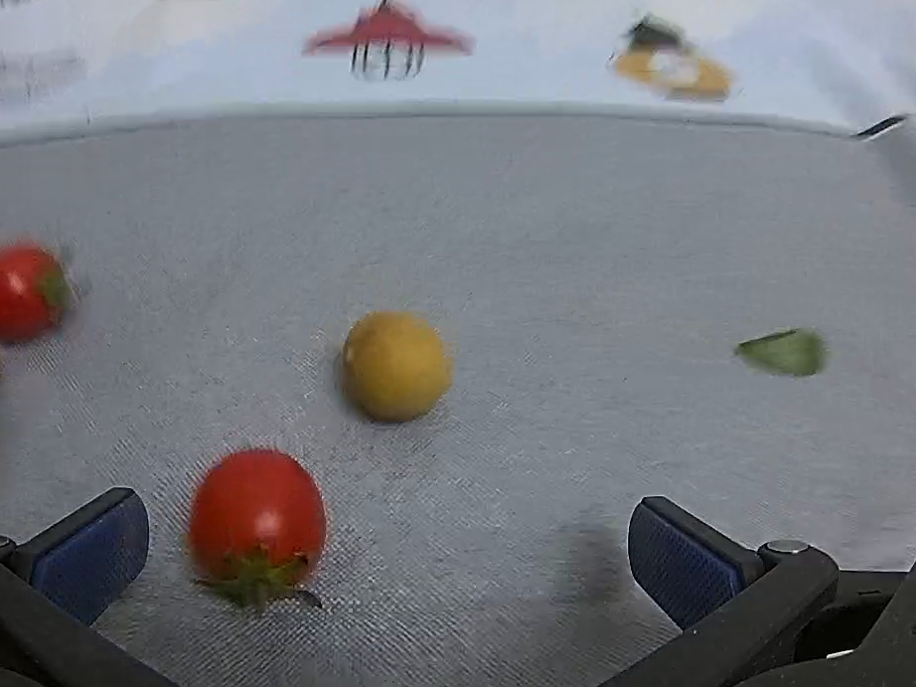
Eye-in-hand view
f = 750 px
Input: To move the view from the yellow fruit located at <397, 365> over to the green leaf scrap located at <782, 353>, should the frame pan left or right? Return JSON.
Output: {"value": "right"}
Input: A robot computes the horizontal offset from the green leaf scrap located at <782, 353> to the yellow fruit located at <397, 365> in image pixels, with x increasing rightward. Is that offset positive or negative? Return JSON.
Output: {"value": "negative"}
